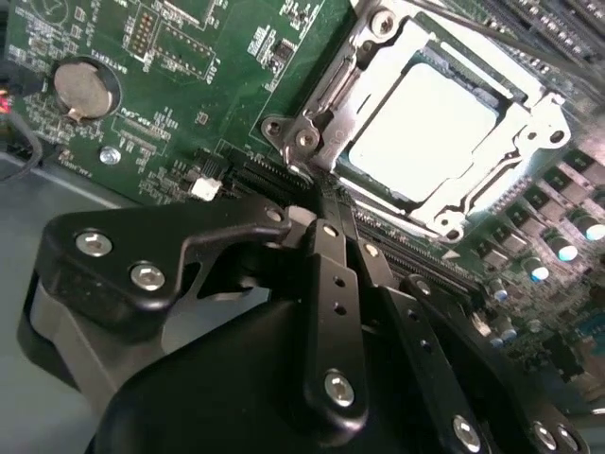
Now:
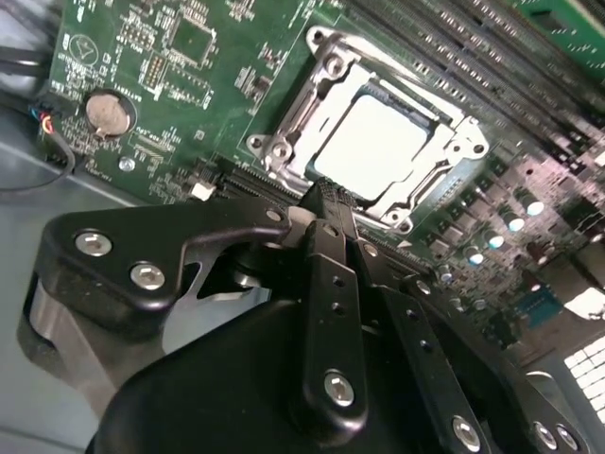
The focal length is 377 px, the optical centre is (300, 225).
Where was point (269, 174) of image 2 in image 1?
[290, 168]
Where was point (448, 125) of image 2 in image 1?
[522, 105]
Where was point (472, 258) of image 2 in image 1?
[534, 273]
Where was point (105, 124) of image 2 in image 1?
[80, 103]
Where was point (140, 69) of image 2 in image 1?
[124, 29]
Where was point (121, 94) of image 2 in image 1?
[100, 63]
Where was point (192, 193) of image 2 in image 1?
[192, 192]
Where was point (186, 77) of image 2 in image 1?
[185, 40]
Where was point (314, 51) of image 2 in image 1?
[354, 4]
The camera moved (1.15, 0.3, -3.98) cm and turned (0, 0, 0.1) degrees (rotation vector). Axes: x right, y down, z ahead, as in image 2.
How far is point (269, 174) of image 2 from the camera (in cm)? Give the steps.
Match in image 1: (290, 168)
Lens distortion: small
With the camera's turn undone = (290, 168) rotated by (0, 0, -0.1) degrees = (290, 168)
Shift in x = 290 - 269 = 21 px
Pixels from centre = 290 - 300 = -10 px
Depth = (focal length * move right - pixels from centre * move ahead) / shift = (377 * 1.15 - (-10) * (-3.98)) / 21 = (433.55 - 39.8) / 21 = 393.75 / 21 = 18.8 cm
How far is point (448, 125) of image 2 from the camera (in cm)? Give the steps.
Match in image 1: (522, 105)
Lens distortion: small
With the camera's turn undone = (522, 105) rotated by (0, 0, -0.1) degrees = (522, 105)
Shift in x = 522 - 448 = 74 px
Pixels from centre = 522 - 300 = 222 px
Depth = (focal length * move right - pixels from centre * move ahead) / shift = (377 * 1.15 - 222 * (-3.98)) / 74 = (433.55 - (-883.56)) / 74 = 1317.11 / 74 = 17.8 cm
